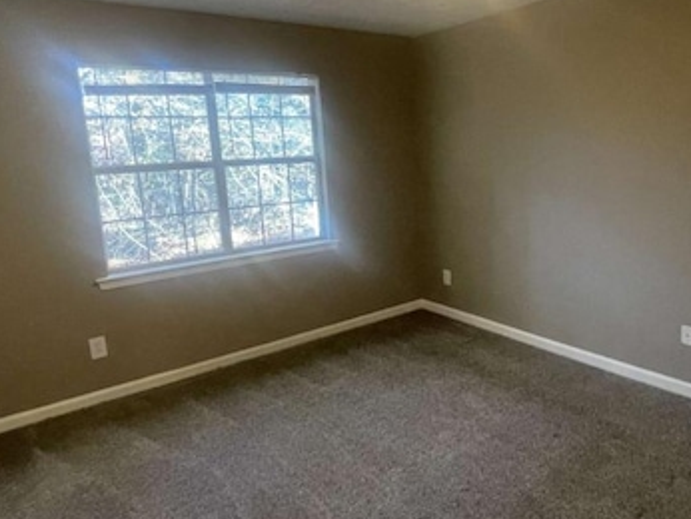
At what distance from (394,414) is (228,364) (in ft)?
4.46

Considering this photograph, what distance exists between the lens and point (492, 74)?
11.9 feet

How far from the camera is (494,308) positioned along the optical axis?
4007 millimetres

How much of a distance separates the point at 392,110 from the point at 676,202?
7.39ft

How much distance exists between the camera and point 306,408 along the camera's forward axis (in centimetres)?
310

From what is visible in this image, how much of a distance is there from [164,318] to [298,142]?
1.51 m

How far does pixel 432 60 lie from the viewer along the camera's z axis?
409 cm

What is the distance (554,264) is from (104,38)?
3006 millimetres

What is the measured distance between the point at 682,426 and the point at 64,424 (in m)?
3.23

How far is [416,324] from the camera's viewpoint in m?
4.33

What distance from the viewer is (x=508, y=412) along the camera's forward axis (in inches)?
112

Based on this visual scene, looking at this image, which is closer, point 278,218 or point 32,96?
point 32,96

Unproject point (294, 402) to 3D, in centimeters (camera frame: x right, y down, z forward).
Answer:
(-27, 81, 318)

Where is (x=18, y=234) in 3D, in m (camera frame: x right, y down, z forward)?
(-1.71, -0.14, 3.10)

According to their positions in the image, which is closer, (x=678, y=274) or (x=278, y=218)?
(x=678, y=274)

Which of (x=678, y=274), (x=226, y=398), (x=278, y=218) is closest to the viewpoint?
(x=678, y=274)

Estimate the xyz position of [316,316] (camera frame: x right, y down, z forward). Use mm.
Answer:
(-192, 423, 4166)

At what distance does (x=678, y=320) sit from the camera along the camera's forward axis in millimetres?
2835

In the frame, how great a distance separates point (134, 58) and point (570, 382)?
3.16 meters

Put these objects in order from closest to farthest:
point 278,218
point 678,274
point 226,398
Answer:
point 678,274, point 226,398, point 278,218

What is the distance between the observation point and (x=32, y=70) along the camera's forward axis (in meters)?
3.01

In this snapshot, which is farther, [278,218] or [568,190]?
[278,218]

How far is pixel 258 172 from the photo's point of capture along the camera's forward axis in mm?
3861
